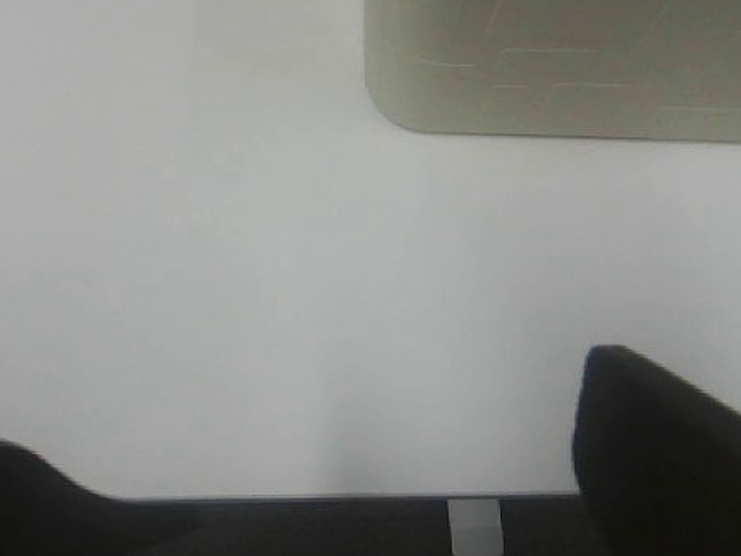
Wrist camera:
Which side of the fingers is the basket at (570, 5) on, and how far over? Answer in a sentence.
In the left-right direction, the basket at (570, 5) is displaced from the claw by 9.6 centimeters right.

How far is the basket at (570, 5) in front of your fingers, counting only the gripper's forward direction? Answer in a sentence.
Measured along the approach axis, the fingertips are short of the basket at (570, 5) by 14.8 centimeters.

